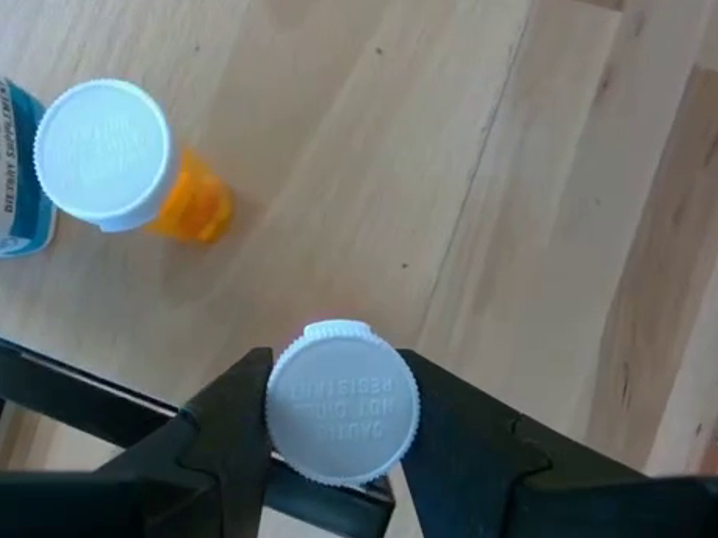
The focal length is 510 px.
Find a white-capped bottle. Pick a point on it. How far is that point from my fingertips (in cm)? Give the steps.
Where the fingertips would meet: at (341, 374), depth ≈ 11.0 cm
White-capped bottle: at (341, 402), depth ≈ 8.6 cm
Forward = object depth − fingertip depth = 8.6 − 11.0 = -2.4 cm
Right of the fingertips ≈ -0.2 cm
Down from the fingertips ≈ 0.1 cm
Distance = √(forward² + right² + down²) = √((-2.4)² + (-0.2)² + 0.1²) = 2.4 cm
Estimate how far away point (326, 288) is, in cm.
14.9
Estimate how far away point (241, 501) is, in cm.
6.7
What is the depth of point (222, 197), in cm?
14.3
